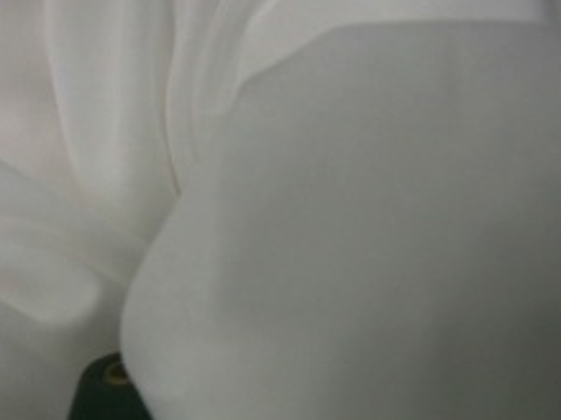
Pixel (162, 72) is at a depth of 14 centimetres.
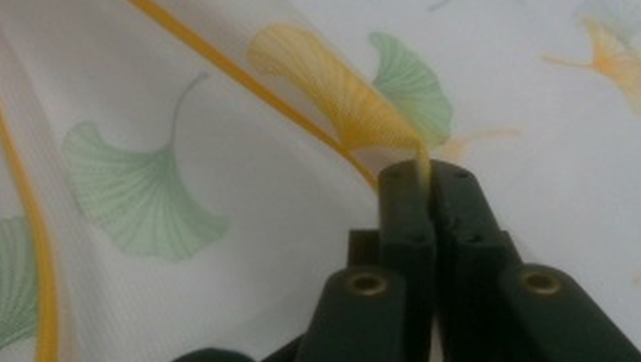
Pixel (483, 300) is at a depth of 7 centimetres.
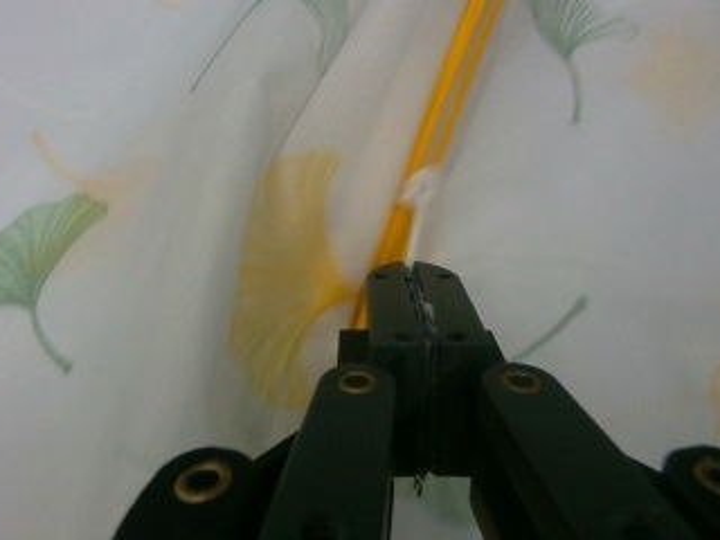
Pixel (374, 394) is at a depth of 7 centimetres.
